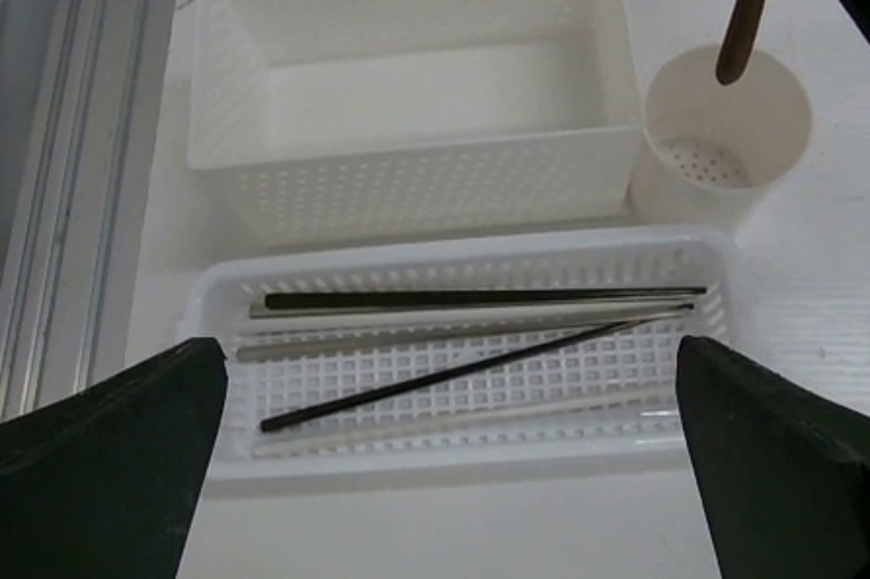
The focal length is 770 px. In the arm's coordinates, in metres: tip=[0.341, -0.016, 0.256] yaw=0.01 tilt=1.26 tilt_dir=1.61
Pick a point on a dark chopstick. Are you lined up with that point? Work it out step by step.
Dark chopstick: pixel (287, 420)
Spot straight below the gripper: (498, 478)
Gap right in the image ≈ -0.105 m
Gap up in the image ≈ 0.028 m
Image right, in the arm's axes = (cos(yaw), sin(yaw)) = (cos(0.01), sin(0.01)) = (1.000, 0.010)
Image up, in the arm's axes = (-sin(yaw), cos(yaw)) = (-0.010, 1.000)
Move = gap right × image right + gap up × image up = -0.105 × (1.000, 0.010) + 0.028 × (-0.010, 1.000) = (-0.105, 0.027) m
Target = tip + move = (0.341, -0.016) + (-0.105, 0.027) = (0.236, 0.011) m
Distance to move = √((-0.105)² + 0.027²) = 0.108 m
Lined up (within 0.02 m)? 0.108 ≥ 0.02, so no
